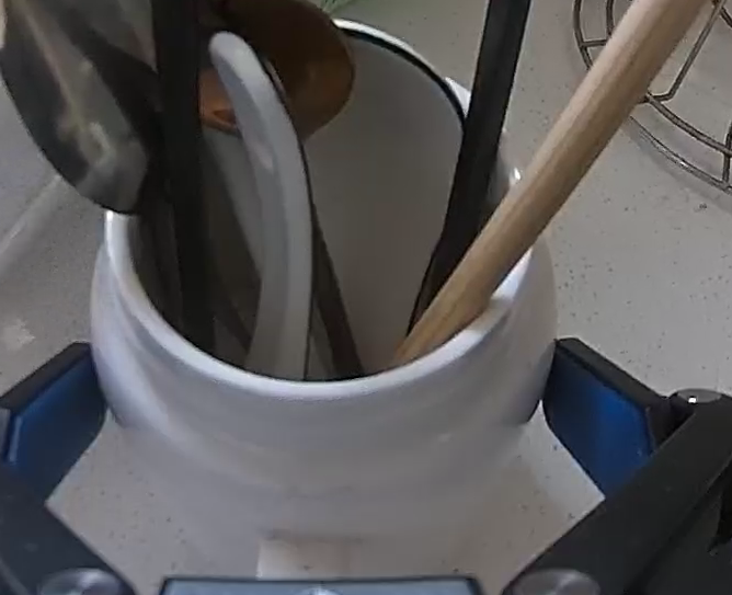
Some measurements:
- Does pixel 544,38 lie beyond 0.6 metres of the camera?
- no
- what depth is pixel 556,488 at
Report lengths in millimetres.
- about 230 millimetres
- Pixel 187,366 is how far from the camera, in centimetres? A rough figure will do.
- about 10 centimetres
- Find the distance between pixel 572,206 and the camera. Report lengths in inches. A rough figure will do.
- about 11 inches
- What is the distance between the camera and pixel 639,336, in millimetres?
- about 256 millimetres
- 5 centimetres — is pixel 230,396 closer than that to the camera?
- no
